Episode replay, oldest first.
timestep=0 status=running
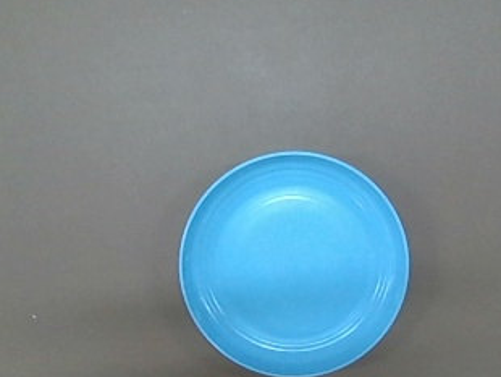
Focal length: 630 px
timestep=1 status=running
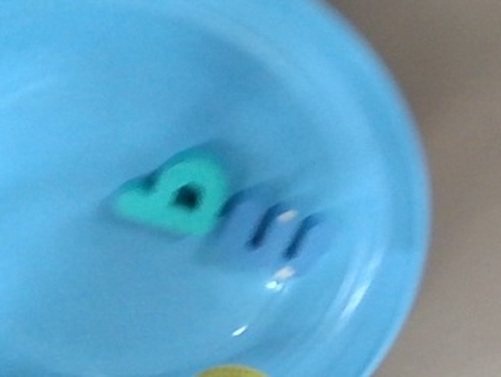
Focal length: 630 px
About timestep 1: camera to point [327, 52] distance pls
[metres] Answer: 0.182
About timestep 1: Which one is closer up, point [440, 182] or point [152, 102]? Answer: point [152, 102]
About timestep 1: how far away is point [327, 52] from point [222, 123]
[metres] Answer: 0.040
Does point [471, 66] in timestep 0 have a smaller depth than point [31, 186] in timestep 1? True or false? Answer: False.
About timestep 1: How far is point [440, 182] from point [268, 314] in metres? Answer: 0.080
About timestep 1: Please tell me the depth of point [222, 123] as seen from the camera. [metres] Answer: 0.200
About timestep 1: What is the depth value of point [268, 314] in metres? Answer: 0.231
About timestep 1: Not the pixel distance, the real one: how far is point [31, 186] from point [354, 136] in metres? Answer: 0.103
